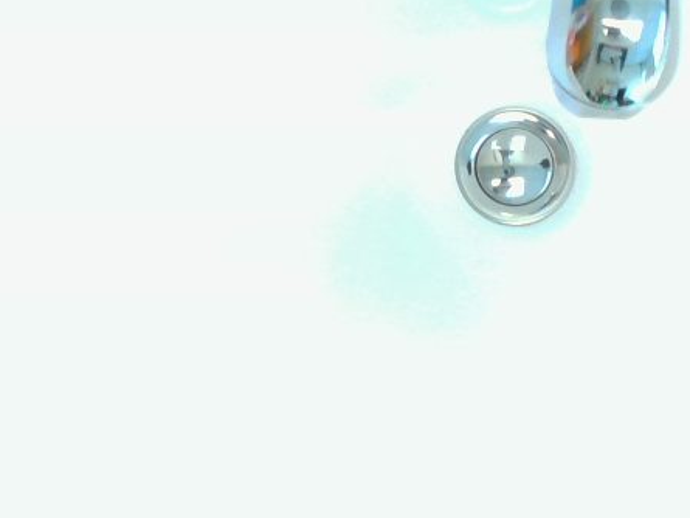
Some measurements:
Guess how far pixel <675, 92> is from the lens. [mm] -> Roughly 495 millimetres from the viewpoint.
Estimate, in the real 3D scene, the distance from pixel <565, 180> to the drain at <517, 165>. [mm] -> It comes to 26 millimetres.
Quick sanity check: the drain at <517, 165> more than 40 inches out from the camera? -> No
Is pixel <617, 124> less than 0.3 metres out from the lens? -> No
